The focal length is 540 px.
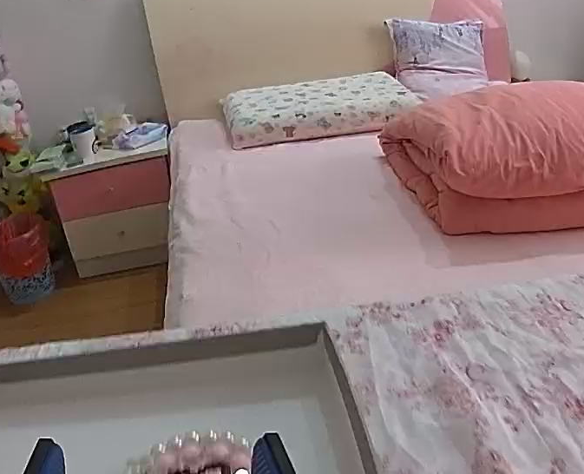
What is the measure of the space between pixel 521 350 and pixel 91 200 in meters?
1.751

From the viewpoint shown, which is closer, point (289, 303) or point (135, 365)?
point (135, 365)

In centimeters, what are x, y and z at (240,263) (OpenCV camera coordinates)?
(-10.3, 5.3, 107.5)

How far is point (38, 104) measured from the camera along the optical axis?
197.4 centimetres

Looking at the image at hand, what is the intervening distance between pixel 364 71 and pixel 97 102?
1.077 metres

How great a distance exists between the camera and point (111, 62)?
1.977 meters

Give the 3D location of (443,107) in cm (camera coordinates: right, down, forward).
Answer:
(36.5, -30.6, 120.4)

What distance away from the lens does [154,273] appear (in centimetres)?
194.4

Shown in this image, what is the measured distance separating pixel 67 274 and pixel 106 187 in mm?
449

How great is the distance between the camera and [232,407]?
290 millimetres

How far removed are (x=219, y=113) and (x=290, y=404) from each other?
1860 mm

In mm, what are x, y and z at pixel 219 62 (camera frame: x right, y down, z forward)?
(-252, -678, 1984)

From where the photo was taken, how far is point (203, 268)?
1.064 metres

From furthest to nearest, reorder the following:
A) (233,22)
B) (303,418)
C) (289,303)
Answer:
(233,22) → (289,303) → (303,418)

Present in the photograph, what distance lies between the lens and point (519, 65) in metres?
2.136

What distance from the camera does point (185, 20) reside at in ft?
6.268

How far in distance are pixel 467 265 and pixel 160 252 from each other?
1255mm

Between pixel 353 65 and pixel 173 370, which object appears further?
pixel 353 65

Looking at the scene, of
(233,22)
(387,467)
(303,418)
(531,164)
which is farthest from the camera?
(233,22)

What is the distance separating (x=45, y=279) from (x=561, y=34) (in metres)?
2.568

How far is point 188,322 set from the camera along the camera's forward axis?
908 mm

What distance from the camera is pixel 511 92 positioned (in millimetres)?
1187

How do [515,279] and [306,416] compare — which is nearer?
[306,416]
